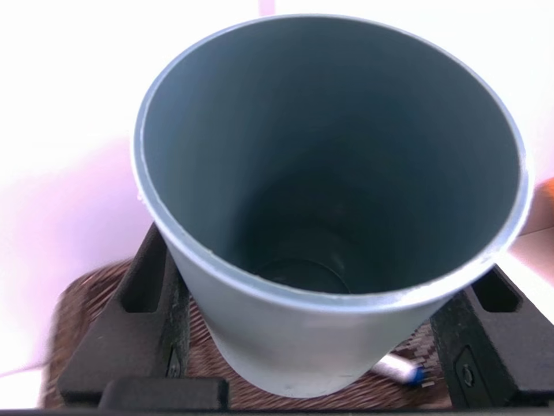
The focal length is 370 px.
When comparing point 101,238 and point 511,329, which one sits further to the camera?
point 101,238

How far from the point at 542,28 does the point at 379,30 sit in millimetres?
343

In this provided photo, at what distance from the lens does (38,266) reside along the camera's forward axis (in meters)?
0.290

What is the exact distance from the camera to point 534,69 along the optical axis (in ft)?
1.134

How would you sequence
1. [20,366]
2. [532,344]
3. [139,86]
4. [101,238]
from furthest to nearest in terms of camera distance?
[20,366] > [101,238] > [139,86] > [532,344]

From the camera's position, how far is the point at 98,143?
25.3 centimetres

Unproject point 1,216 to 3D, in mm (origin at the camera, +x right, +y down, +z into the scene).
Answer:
(-197, 6, 259)

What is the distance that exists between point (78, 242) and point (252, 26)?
27.3 centimetres

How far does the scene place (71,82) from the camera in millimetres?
227

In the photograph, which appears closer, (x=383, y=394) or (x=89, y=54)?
(x=89, y=54)

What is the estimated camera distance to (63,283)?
0.307m

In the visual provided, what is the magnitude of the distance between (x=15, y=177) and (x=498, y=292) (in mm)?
283

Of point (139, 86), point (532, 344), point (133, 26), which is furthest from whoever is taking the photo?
point (139, 86)

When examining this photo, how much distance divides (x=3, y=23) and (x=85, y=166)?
3.74 inches

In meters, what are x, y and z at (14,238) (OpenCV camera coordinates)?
(-0.196, 0.023, 0.271)

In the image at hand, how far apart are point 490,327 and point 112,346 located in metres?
0.066

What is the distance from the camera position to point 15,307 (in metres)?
0.304

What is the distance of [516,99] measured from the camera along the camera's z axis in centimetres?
36.0

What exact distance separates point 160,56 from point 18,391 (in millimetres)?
317

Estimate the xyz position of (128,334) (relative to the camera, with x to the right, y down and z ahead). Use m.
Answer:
(-0.026, 0.022, 0.064)

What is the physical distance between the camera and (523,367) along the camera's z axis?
0.060 metres

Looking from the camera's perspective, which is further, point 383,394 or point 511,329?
point 383,394

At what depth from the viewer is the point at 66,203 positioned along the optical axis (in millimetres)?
270
